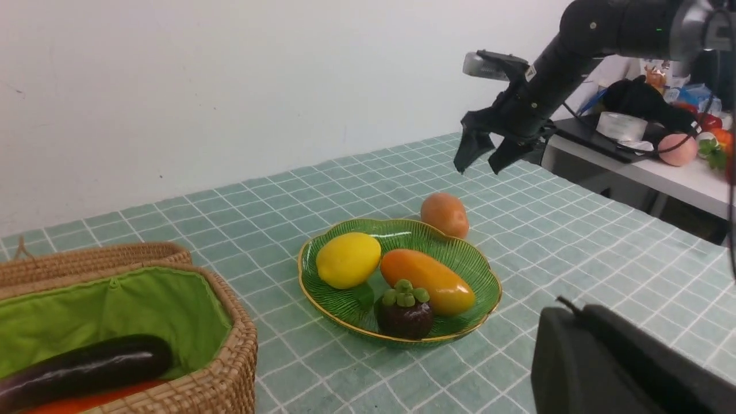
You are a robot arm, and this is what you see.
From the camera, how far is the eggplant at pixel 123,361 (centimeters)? 42.7 centimeters or so.
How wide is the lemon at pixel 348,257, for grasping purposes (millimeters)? My estimate is 76 millimeters.
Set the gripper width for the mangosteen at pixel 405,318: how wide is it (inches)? About 2.3 inches, judging by the image.
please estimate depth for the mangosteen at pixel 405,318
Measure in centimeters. Depth: 52.6 centimeters.
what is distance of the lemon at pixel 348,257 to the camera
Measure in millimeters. Its depth is about 592 millimeters.
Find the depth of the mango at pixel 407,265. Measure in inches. 23.1 inches.
